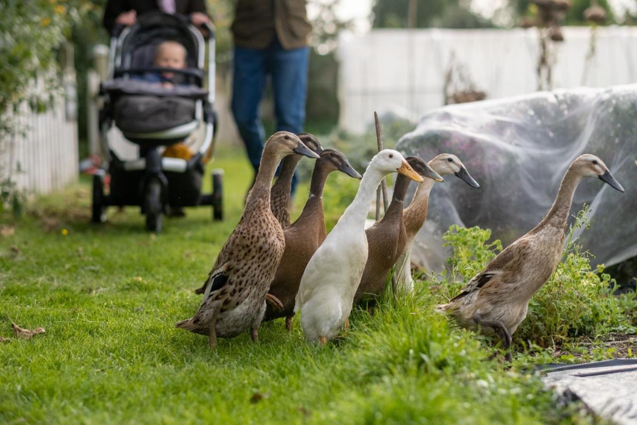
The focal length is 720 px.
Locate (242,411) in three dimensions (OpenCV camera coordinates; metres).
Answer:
(-0.27, 0.69, 2.51)

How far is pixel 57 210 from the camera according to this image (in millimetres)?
7586

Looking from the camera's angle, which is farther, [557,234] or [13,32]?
[13,32]

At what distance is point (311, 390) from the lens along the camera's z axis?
262cm

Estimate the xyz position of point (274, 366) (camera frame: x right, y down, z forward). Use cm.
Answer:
(-18, 63, 296)

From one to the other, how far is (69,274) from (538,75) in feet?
19.0

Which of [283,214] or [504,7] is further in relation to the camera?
[504,7]

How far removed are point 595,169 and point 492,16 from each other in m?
30.6

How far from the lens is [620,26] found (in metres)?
19.8

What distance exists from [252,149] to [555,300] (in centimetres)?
400

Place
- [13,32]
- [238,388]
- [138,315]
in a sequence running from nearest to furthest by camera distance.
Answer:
[238,388]
[138,315]
[13,32]

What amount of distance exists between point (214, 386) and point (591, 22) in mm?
8397

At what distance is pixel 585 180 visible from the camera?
448cm

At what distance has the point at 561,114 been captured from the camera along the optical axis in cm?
483

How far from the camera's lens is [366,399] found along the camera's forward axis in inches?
91.1

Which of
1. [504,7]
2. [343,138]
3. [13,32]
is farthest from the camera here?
[504,7]

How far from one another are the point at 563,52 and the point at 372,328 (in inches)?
536

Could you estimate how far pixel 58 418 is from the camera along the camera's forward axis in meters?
2.48

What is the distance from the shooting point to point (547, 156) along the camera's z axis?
4.65 m

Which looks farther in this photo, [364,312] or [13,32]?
[13,32]

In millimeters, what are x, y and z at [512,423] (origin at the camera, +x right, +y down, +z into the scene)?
(592, 643, 2193)

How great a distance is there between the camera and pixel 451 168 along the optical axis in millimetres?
3756

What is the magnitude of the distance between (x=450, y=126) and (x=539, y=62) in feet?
13.5
